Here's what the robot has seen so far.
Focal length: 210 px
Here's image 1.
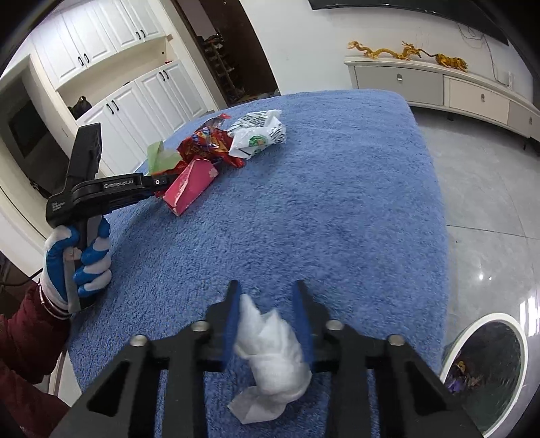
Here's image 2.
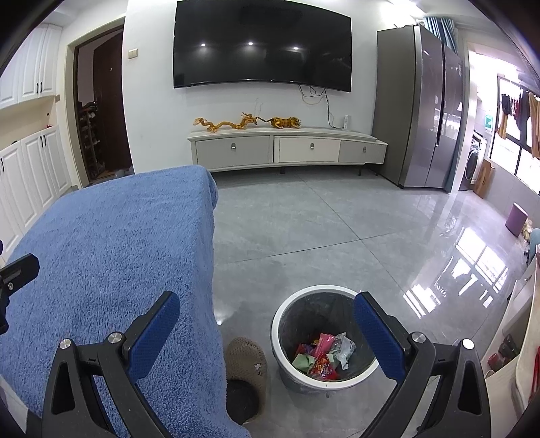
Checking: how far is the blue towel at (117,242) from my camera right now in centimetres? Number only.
26.8
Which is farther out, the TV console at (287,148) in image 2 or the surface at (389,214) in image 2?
TV console at (287,148) in image 2
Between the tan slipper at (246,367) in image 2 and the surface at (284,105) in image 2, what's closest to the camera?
tan slipper at (246,367) in image 2
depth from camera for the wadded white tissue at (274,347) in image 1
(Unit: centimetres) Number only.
9.0
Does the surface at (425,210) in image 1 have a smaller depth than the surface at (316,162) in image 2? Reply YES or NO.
YES
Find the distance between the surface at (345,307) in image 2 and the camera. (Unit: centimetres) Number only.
46.6
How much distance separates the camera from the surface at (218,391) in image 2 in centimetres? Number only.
18.0
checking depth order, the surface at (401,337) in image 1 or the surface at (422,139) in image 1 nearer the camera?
surface at (401,337) in image 1
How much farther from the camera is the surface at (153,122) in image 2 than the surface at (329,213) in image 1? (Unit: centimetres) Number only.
120.8
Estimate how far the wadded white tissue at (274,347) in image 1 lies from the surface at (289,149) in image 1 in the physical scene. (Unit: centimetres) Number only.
20.1
